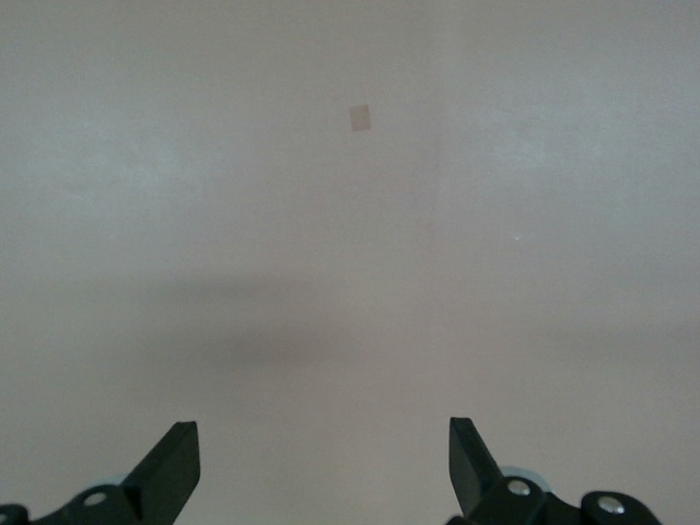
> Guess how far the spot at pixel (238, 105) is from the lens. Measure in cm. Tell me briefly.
From the lens, the spot at pixel (238, 105) is about 52.9 cm away.
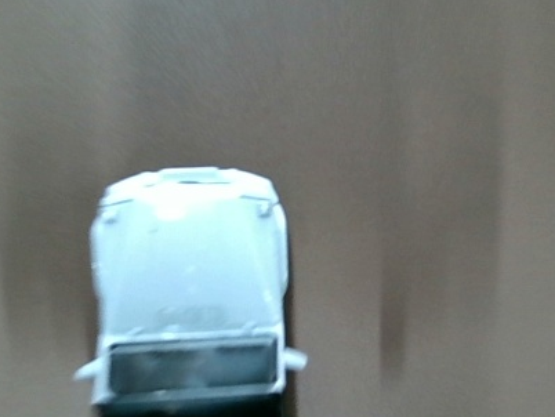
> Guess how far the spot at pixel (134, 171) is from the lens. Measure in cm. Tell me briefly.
From the lens, the spot at pixel (134, 171) is about 16.2 cm away.
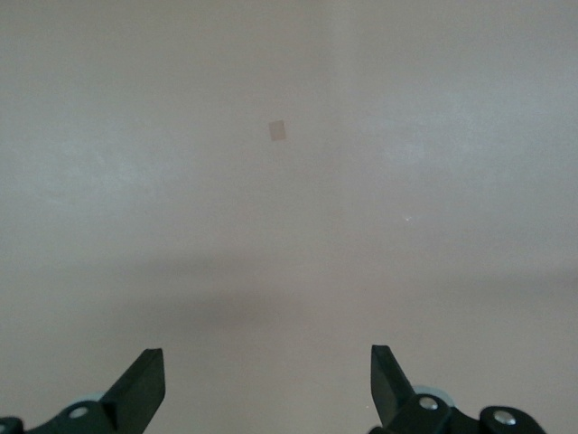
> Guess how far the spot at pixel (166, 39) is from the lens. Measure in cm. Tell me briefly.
From the lens, the spot at pixel (166, 39) is about 54.6 cm away.
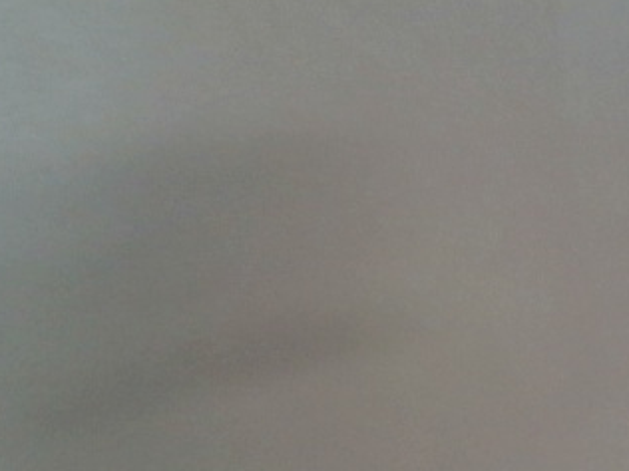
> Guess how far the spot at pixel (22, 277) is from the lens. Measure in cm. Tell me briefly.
From the lens, the spot at pixel (22, 277) is about 52.3 cm away.
